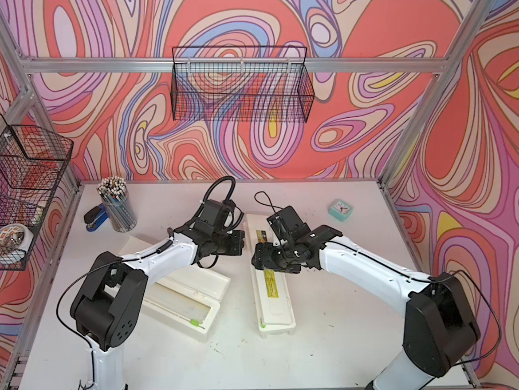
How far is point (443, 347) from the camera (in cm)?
45.3
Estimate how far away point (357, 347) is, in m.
0.837
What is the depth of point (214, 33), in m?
0.875
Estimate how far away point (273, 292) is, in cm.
82.4
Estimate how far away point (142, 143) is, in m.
1.138
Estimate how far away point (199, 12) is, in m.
0.836
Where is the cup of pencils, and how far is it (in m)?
(113, 190), 0.953 m
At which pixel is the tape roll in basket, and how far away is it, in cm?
(12, 236), 74.3 cm
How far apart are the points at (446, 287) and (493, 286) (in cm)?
46.0
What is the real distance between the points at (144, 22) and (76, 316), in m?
0.740
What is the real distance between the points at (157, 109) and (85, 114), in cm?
23.5
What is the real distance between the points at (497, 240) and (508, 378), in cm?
31.5
